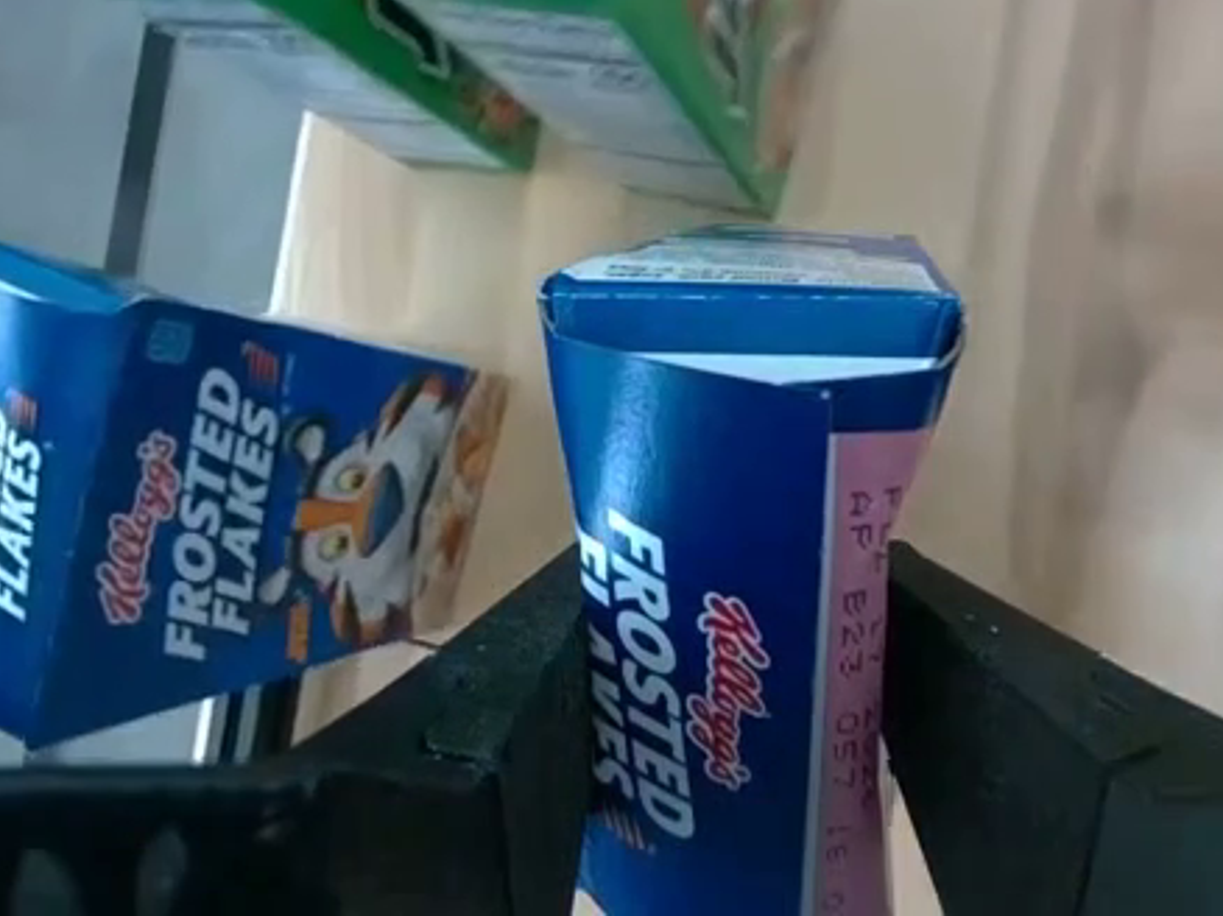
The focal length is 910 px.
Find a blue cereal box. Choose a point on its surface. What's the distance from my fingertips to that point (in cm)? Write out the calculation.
Where the fingertips would meet: pixel (739, 579), depth ≈ 11.0 cm
Blue cereal box: pixel (191, 473), depth ≈ 15.3 cm
Forward = object depth - fingertip depth = 15.3 - 11.0 = 4.3 cm
Right of the fingertips ≈ -8.9 cm
Down from the fingertips ≈ -1.0 cm
Straight-line distance = √(forward² + right² + down²) = √(4.3² + (-8.9)² + (-1.0)²) = 9.9 cm
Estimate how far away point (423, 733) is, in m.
0.062
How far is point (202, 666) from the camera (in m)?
0.166
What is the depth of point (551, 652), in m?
0.076
